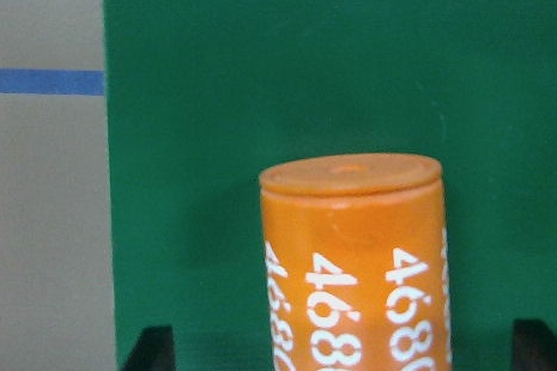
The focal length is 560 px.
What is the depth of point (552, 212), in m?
0.161
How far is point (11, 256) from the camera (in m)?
0.233
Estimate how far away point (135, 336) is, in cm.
16.3
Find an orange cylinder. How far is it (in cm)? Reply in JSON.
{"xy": [356, 251], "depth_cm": 12.3}
